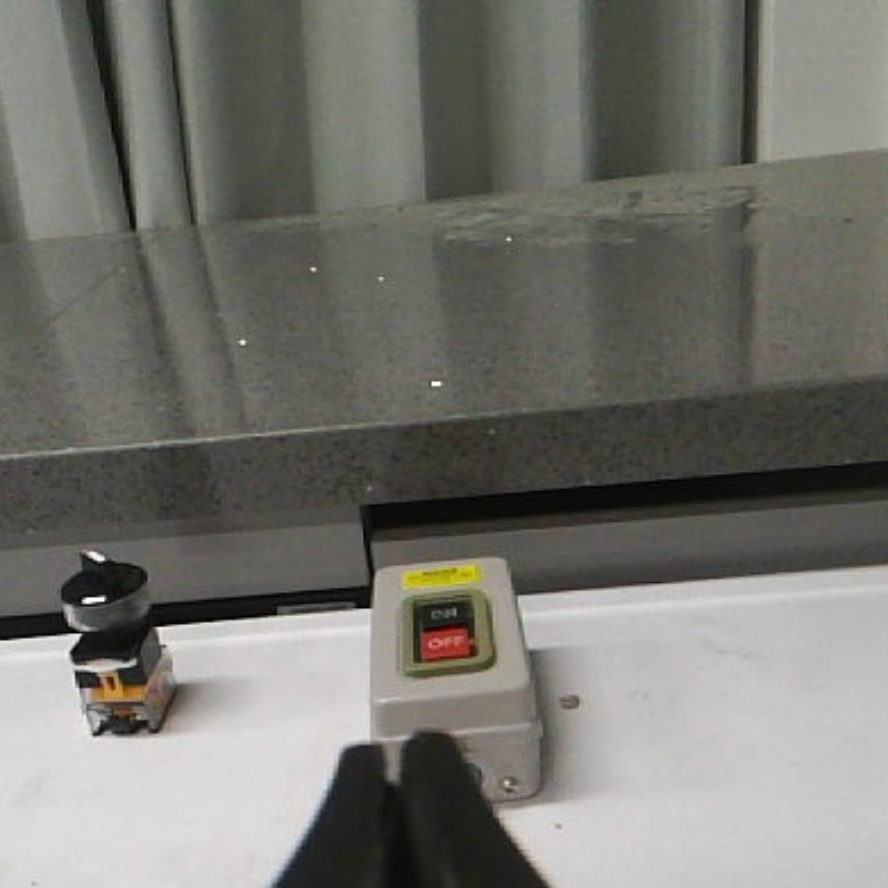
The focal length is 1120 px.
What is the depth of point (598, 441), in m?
0.49
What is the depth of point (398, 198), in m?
1.10
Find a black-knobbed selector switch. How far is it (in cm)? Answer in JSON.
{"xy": [114, 650], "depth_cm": 44.5}
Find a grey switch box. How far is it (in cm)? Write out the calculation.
Location: (455, 680)
Opposite edges: (371, 679), (534, 679)
Apparent size = 534 - 371 = 163 px
Real size ~ 5.7 cm
Distance = focal length * real size / apparent size = 1120 * 5.7 / 163 = 39.2 cm
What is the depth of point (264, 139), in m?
1.09
